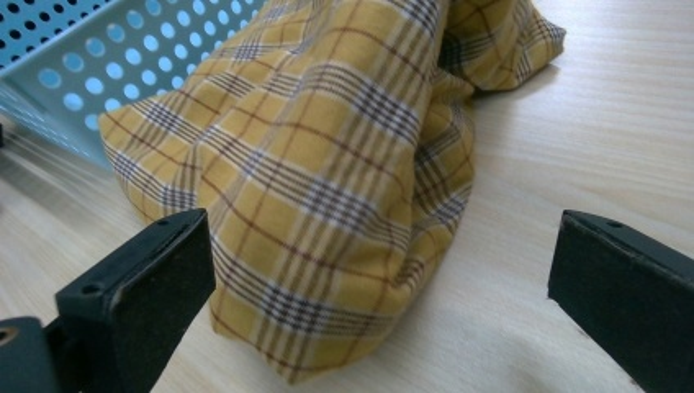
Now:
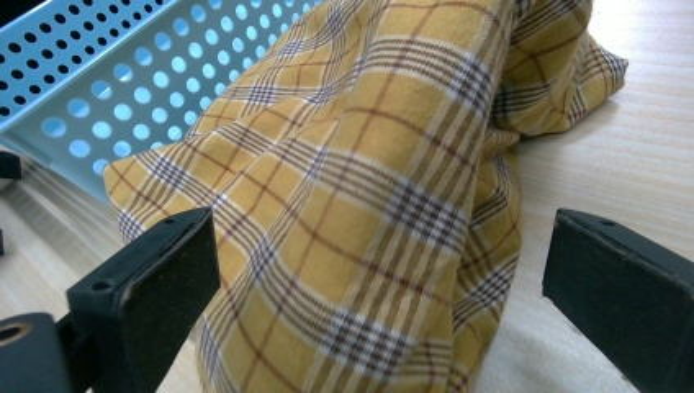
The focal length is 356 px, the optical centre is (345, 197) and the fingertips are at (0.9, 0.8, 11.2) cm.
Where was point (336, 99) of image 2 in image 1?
[314, 44]
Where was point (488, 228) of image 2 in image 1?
[444, 158]
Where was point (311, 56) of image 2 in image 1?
[294, 16]
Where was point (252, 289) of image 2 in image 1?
[244, 183]
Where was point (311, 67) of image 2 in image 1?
[294, 25]
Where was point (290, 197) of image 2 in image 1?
[276, 117]
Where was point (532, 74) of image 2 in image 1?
[479, 26]
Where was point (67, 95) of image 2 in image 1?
[63, 49]
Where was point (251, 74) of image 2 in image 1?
[237, 37]
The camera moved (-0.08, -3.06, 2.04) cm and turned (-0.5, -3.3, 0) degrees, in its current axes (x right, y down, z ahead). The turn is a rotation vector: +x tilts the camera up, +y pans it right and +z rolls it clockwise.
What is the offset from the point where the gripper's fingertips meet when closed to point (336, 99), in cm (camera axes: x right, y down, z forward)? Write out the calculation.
In image 1: (314, 44)
Lens distortion: small
Without the rotation = (314, 44) rotated by (0.5, 3.3, 0) degrees = (335, 41)
Parallax in y = 41 - 99 = -58 px
Pixels from centre = 41 - 197 = -156 px
Depth = (focal length * move down - pixels from centre * move ahead) / parallax = (356 * (-3.06) - (-156) * 2.04) / (-58) = (-1089.36 - (-318.24)) / (-58) = -771.12 / (-58) = 13.3 cm
Right of the camera = (x - centre x) * depth / focal length = (336 - 345) * 13.3 / 356 = -0.3 cm
Down from the camera = (y - centre y) * depth / focal length = (99 - 197) * 13.3 / 356 = -3.7 cm
From the fingertips = (right, down, depth) - fingertips = (-0.3, -3.7, 13.3) - (0.9, 0.8, 11.2) = (-1.2, -4.5, 2.1) cm
If I closed now, would that point be between the fingertips? no
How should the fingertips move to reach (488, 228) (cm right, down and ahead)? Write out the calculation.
In image 1: (444, 158)
Lens distortion: small
Without the rotation = (444, 158) rotated by (0.5, 3.3, 0) degrees = (467, 154)
Parallax in y = 154 - 228 = -74 px
Pixels from centre = 154 - 197 = -43 px
Depth = (focal length * move down - pixels from centre * move ahead) / parallax = (356 * (-3.06) - (-43) * 2.04) / (-74) = (-1089.36 - (-87.72)) / (-74) = -1001.64 / (-74) = 13.5 cm
Right of the camera = (x - centre x) * depth / focal length = (488 - 345) * 13.5 / 356 = 5.4 cm
Down from the camera = (y - centre y) * depth / focal length = (228 - 197) * 13.5 / 356 = 1.2 cm
From the fingertips = (right, down, depth) - fingertips = (5.4, 1.2, 13.5) - (0.9, 0.8, 11.2) = (4.5, 0.4, 2.3) cm
If I closed now, would that point be between the fingertips? no
